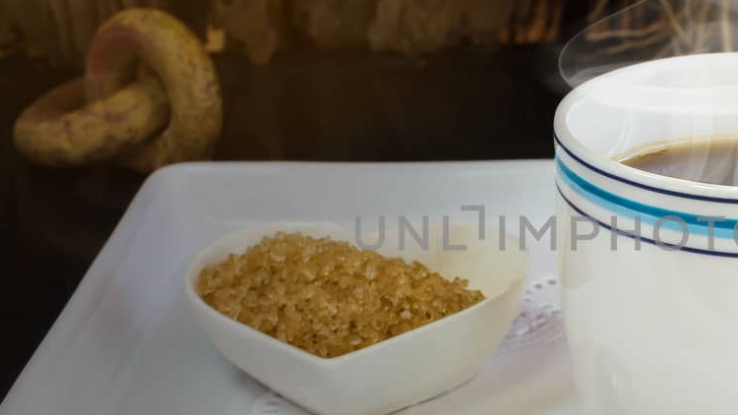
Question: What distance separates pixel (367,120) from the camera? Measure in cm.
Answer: 60.2 cm

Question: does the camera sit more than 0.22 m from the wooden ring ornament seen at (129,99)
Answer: yes

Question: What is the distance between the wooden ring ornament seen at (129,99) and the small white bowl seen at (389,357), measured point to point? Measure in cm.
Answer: 19.2 cm

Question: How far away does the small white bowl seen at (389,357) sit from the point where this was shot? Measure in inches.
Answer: 15.0 in

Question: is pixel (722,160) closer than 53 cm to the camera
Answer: yes

